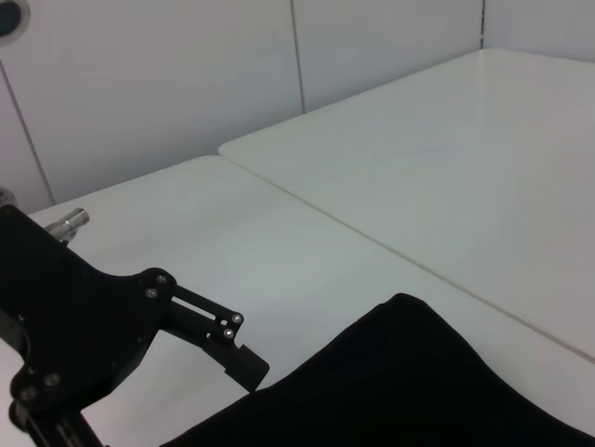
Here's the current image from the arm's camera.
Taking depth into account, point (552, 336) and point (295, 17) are 62.6 centimeters apart.
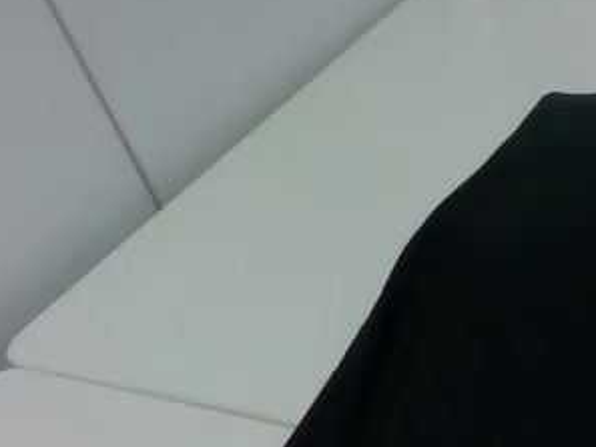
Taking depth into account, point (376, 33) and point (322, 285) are 40.4 centimeters apart.
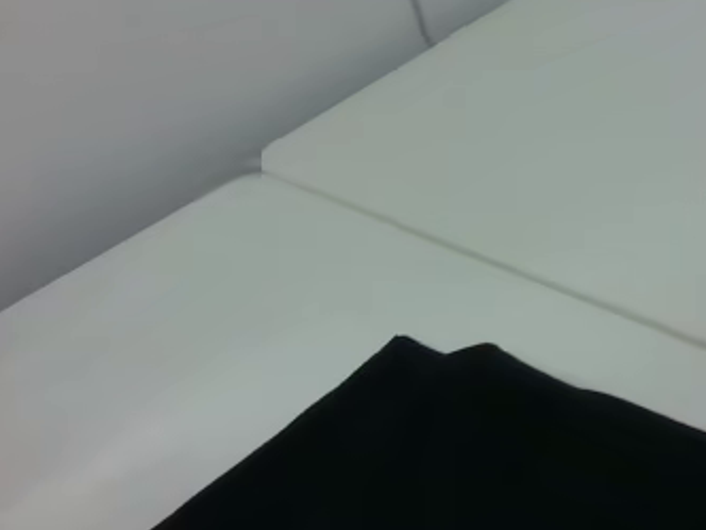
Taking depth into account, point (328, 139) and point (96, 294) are 19.3 centimeters apart.
